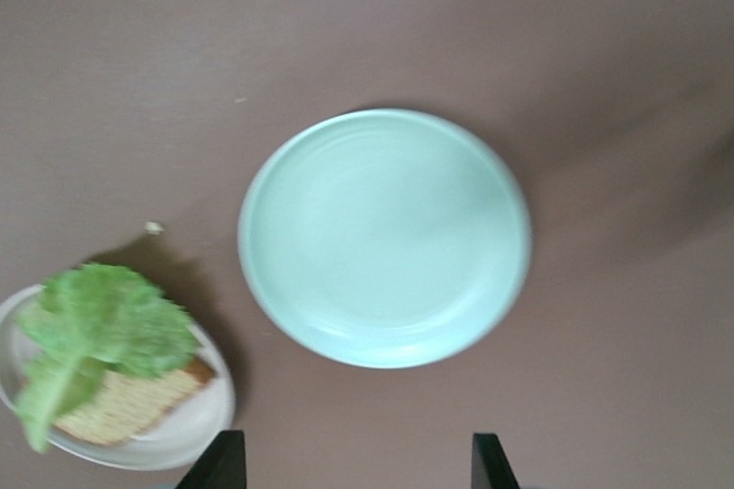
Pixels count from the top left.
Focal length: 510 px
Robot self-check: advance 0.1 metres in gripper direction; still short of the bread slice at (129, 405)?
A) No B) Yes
B
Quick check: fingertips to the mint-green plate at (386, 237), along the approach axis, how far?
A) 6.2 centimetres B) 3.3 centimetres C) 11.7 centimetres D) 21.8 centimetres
D
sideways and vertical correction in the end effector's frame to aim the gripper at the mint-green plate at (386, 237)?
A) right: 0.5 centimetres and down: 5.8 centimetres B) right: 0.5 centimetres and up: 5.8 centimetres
B
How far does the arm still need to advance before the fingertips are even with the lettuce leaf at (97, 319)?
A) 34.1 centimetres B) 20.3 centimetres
B
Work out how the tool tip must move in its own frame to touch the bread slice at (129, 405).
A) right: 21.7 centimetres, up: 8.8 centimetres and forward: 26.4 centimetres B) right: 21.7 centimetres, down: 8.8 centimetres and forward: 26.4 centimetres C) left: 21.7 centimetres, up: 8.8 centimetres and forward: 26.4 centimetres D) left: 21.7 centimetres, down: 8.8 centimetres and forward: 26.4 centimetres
D
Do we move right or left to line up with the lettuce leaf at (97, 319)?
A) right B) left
B
